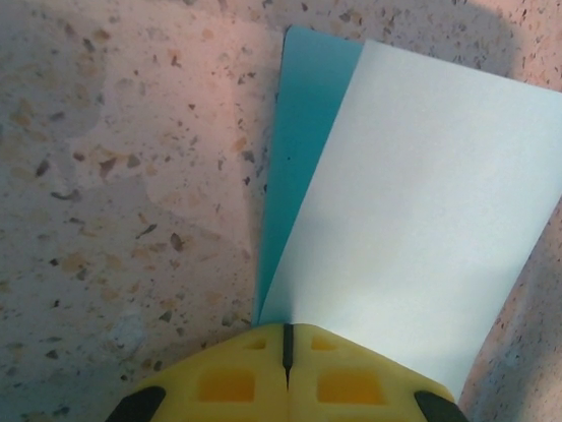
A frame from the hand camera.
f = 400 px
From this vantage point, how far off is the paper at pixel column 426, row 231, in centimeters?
~10.9 cm.
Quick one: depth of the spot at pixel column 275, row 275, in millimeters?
~89 mm.
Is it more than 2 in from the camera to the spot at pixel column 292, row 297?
Yes.
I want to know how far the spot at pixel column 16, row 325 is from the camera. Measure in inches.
~2.5 in.
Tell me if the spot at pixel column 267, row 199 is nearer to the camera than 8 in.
Yes.
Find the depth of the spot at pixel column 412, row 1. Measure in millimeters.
~90 mm.
